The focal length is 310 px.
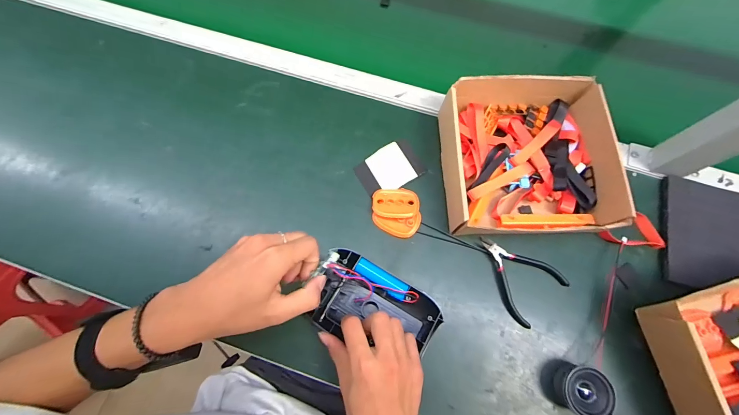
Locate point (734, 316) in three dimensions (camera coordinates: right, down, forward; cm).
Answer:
(43.9, 13.1, 37.7)

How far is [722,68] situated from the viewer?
17.27 inches

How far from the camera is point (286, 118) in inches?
18.80

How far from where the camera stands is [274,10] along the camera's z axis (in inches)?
43.78

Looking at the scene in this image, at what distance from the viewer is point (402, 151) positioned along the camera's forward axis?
18.19 inches

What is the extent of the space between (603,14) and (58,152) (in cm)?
105.7

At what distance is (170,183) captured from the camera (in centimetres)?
45.6

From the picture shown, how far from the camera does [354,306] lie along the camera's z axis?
392mm

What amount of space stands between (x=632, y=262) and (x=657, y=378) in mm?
139

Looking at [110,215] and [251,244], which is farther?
[110,215]

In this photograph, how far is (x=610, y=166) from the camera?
1.307 feet

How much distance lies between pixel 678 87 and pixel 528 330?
455mm

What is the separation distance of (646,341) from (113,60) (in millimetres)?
858

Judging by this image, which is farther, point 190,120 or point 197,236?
point 190,120

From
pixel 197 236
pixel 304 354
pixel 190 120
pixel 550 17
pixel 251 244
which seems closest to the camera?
pixel 251 244

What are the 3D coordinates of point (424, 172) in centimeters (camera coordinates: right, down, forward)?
(8.0, -5.2, 45.7)

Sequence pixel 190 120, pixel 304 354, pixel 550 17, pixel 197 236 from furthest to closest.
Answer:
pixel 550 17 → pixel 190 120 → pixel 197 236 → pixel 304 354

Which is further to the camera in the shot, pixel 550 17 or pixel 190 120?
pixel 550 17

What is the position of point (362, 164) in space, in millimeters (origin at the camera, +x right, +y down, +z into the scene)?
(-11, -63, 458)

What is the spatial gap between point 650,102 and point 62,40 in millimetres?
999

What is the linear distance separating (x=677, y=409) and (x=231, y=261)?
502mm

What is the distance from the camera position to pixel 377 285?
14.49 inches

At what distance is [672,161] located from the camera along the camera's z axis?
428 millimetres
